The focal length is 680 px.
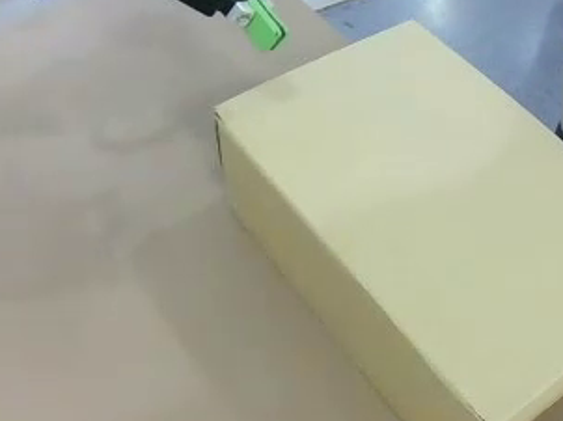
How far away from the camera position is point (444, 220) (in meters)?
0.452

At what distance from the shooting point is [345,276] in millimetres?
453

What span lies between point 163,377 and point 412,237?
0.771 feet

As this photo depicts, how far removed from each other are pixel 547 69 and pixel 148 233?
156.6 cm

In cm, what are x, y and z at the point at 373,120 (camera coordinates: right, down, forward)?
(6.9, -6.9, 51.2)

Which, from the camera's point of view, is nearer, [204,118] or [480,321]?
[480,321]

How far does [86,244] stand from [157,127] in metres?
0.152

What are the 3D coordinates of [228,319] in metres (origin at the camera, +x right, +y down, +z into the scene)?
(-0.044, 0.090, 0.556)

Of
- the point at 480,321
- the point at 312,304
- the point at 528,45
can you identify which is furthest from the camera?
the point at 528,45

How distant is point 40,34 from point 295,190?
562mm

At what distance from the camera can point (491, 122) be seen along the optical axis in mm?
494

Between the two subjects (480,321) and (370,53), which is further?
(370,53)

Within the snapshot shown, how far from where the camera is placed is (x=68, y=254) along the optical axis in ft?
2.071

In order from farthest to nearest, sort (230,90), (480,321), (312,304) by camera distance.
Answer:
(230,90)
(312,304)
(480,321)

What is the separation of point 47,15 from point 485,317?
2.466 feet

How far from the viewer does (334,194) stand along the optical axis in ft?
1.578

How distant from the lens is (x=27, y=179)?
0.706 meters

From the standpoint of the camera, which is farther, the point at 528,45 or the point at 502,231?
the point at 528,45

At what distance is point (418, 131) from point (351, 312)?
14.4 cm

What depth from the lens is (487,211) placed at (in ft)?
1.480

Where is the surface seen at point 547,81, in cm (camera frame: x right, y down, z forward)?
(74.6, -38.0, 181.1)

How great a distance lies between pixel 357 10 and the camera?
2123 mm

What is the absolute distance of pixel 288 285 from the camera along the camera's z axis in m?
0.566
